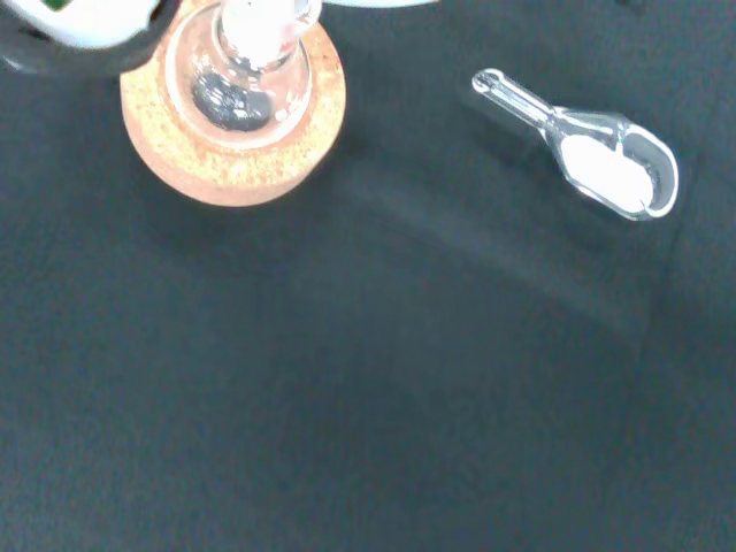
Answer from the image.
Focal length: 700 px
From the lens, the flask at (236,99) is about 0.240 m away.
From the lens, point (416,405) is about 0.283 m away.
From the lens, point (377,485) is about 0.273 m away.
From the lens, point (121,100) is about 0.263 m away.
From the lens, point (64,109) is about 0.257 m away.
